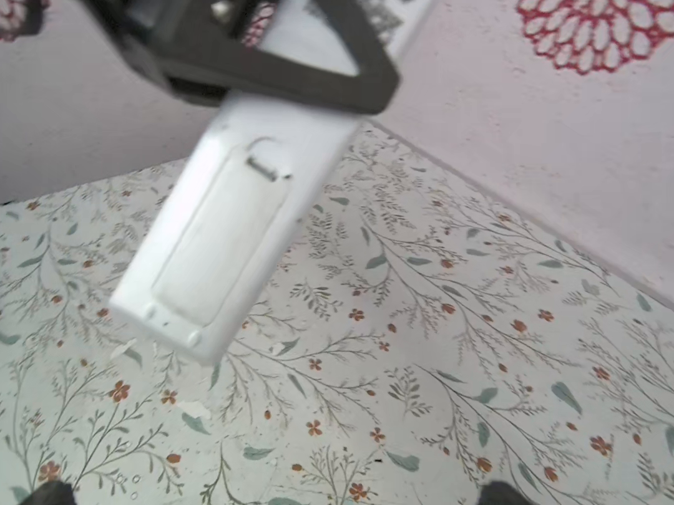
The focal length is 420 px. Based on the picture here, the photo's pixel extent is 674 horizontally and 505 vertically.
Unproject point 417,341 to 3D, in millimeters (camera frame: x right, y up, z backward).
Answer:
(80, -88, -448)

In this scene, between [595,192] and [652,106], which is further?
[595,192]

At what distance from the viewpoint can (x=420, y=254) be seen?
55.5 cm

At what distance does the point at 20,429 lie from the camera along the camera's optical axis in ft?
1.025

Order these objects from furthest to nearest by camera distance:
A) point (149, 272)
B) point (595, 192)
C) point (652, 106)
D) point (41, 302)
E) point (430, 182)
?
point (430, 182) → point (595, 192) → point (652, 106) → point (41, 302) → point (149, 272)

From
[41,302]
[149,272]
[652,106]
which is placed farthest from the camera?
[652,106]

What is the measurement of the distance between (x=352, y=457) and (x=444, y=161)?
1.849 feet

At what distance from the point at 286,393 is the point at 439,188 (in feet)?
1.366

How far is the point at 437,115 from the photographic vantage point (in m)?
0.766

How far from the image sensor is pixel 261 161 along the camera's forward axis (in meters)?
0.149

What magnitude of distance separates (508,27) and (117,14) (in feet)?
2.085

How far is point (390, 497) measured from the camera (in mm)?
329

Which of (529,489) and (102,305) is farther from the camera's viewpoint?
(102,305)

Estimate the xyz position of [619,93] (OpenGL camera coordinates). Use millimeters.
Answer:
(335, 178, -566)

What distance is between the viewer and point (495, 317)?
489 mm

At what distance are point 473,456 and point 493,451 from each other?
0.74 inches

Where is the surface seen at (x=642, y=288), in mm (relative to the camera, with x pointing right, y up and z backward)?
(381, -44, -592)

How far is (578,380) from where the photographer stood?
44.2cm

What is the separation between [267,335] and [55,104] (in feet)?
1.532

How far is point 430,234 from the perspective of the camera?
587mm

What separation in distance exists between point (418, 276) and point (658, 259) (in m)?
0.309

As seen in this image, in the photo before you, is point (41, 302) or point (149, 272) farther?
point (41, 302)

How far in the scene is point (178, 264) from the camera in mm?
144
